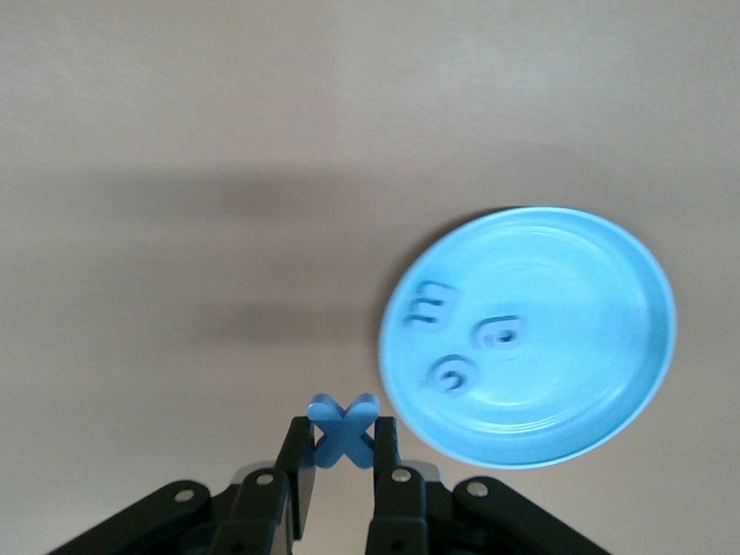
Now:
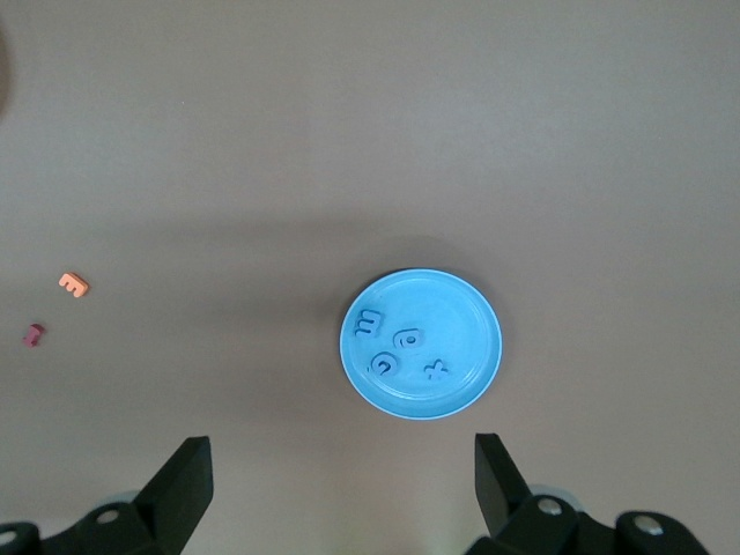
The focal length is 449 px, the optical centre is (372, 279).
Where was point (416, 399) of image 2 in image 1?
[505, 433]
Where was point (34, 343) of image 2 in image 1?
out of view
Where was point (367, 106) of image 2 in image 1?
out of view
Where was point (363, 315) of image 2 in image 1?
[423, 291]
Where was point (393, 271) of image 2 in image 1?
[481, 210]
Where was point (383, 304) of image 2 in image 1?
[458, 273]
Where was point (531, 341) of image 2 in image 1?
[708, 336]
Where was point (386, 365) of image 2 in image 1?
[457, 378]
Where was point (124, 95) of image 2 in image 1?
out of view
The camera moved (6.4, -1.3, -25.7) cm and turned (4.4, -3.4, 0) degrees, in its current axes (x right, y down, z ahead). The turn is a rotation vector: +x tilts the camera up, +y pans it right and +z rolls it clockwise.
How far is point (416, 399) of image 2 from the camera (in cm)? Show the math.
Same point in image 1: (505, 433)
Lens distortion: small
With the camera's turn undone = (505, 433) rotated by (-4.4, 3.4, 0) degrees = (539, 476)
Disparity in x = 539 - 416 = 123 px
Pixels from centre = 539 - 372 = 167 px
Depth = (focal length × move right - pixels from centre × move ahead) / disparity = (449 × 6.4 - 167 × (-25.7)) / 123 = (2873.6 - (-4291.9)) / 123 = 7165.5 / 123 = 58.3 cm
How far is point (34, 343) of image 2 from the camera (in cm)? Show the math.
Same point in image 1: out of view, so can't triangulate
Depth by eye ≈ 61.4 cm
